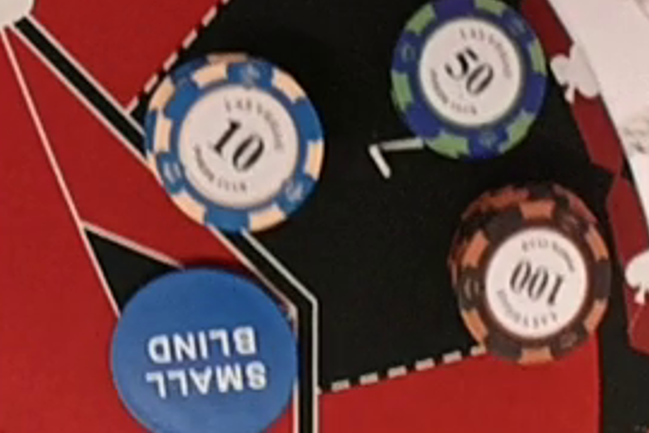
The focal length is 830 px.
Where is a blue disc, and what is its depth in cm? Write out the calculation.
Position in the image: (205, 352)
Endpoints: (111, 359), (296, 359)
Size in the image = 296 - 111 = 185 px
Actual size ≈ 4.8 cm
Distance from the camera = focal length × actual size / size in the image = 830 × 4.8 / 185 = 21.5 cm
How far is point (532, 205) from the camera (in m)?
0.19
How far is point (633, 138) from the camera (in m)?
0.22
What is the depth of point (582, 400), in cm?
21.7
